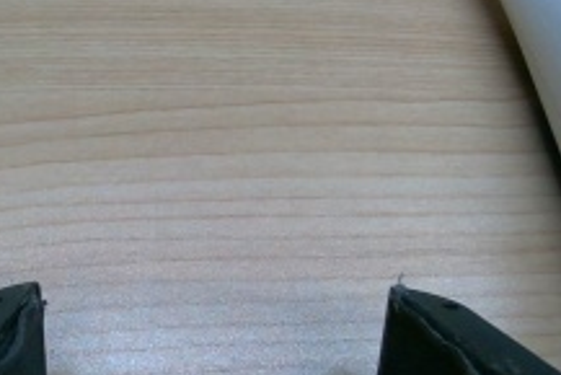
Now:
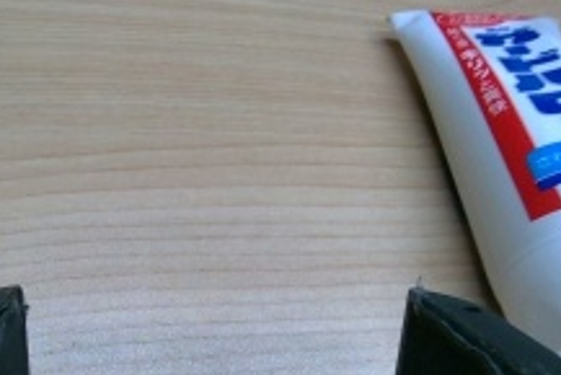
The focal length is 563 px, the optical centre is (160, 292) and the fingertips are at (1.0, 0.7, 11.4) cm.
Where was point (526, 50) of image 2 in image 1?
out of view
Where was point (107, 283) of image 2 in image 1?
[99, 274]
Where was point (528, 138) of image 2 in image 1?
out of view
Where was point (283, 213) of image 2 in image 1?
[325, 185]
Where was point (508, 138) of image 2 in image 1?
out of view
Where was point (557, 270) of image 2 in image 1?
out of view
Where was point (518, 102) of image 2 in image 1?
out of view
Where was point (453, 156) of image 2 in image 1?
[555, 107]
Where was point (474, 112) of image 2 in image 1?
out of view
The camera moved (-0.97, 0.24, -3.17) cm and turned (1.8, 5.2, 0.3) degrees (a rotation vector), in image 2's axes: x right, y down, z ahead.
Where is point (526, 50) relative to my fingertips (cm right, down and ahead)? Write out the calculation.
Same point in image 1: out of view, so can't triangulate
Depth by eye ≈ 17.9 cm
Right of the camera ≈ 11.8 cm
Down from the camera ≈ -7.8 cm
Offset = (right, down, depth) - fingertips = (11.8, -7.8, 17.9) - (1.0, 0.7, 11.4) = (10.8, -8.5, 6.5) cm
If I closed now, would that point be between the fingertips? no
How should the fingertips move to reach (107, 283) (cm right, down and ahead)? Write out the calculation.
Same point in image 1: (99, 274)
Lens distortion: small
Without the rotation = (99, 274) rotated by (-1.8, -5.2, -0.3) degrees = (47, 292)
Disparity in x = 47 - 107 = -60 px
Pixels from centre = 47 - 160 = -113 px
Depth = (focal length · move right - pixels from centre · move ahead) / disparity = (563 · (-0.97) - (-113) · (-3.17)) / (-60) = (-546.11 - 358.21) / (-60) = -904.32 / (-60) = 15.1 cm
Right of the camera = (x - centre x) · depth / focal length = (107 - 160) · 15.1 / 563 = -1.4 cm
Down from the camera = (y - centre y) · depth / focal length = (283 - 292) · 15.1 / 563 = -0.2 cm
Offset = (right, down, depth) - fingertips = (-1.4, -0.2, 15.1) - (1.0, 0.7, 11.4) = (-2.4, -0.9, 3.7) cm
If I closed now, would that point be between the fingertips? no
